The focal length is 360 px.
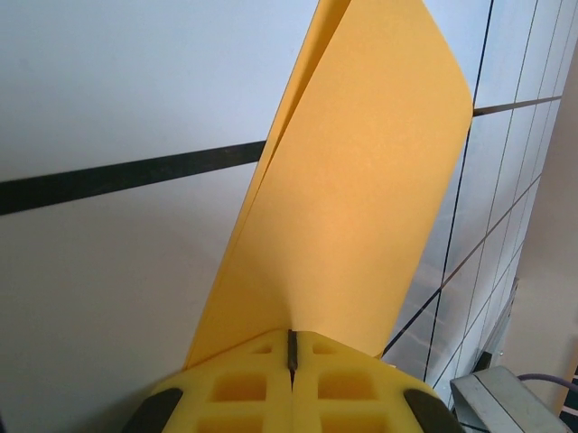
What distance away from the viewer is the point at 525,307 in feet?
2.021

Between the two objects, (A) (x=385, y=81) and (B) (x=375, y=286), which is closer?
(A) (x=385, y=81)

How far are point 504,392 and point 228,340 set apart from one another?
115mm

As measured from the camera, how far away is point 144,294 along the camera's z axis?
6.1 centimetres

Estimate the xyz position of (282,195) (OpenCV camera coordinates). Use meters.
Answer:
(-0.001, -0.005, 0.082)

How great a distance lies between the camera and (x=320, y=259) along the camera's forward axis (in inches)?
3.96

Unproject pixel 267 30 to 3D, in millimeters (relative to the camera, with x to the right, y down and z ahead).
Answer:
(-4, -36, 67)

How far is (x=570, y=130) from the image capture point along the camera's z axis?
50.2 cm

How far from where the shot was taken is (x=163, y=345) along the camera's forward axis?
0.218 ft

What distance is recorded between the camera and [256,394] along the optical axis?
0.073 m

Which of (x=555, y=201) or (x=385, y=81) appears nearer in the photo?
(x=385, y=81)

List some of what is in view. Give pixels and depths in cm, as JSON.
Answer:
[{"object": "paper", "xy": [361, 179], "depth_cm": 10.7}]

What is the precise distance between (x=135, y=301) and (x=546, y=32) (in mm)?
350

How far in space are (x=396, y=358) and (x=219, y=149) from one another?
156 millimetres

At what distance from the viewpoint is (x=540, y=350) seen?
0.622 metres

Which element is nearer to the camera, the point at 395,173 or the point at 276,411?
the point at 276,411

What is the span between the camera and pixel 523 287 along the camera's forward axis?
1.994 ft
